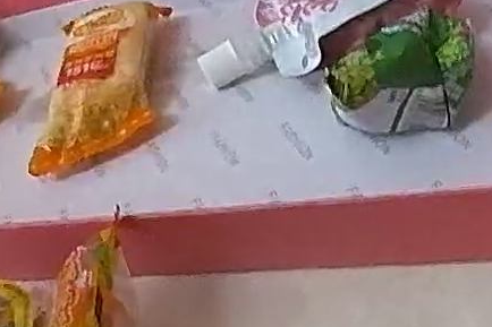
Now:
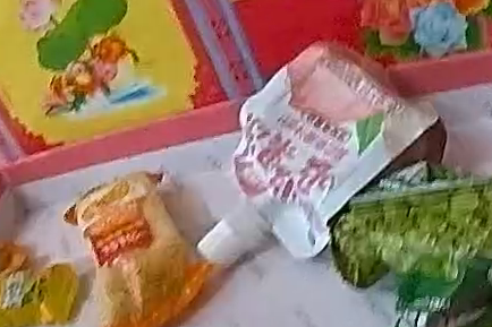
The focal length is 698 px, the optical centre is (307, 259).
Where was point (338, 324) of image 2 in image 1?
[326, 140]
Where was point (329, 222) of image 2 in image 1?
[321, 42]
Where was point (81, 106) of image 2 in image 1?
out of view
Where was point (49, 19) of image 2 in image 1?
out of view
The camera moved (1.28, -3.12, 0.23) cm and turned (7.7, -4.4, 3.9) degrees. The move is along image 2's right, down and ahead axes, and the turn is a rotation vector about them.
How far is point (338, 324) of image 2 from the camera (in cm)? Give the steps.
In image 1: (326, 140)
Lens distortion: small
Without the rotation = (326, 140) rotated by (-7.7, 4.4, -3.9) degrees = (374, 232)
Parallax in y = 232 - 324 = -92 px
Pixels from centre = 232 - 259 = -27 px
Depth = (focal length * move down - pixels from centre * move ahead) / parallax = (698 * (-3.12) - (-27) * 0.23) / (-92) = (-2177.76 - (-6.21)) / (-92) = -2171.55 / (-92) = 23.6 cm
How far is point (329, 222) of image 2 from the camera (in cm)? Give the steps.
In image 1: (321, 42)
Lens distortion: too large to triangulate
Depth by eye ~ 24.3 cm
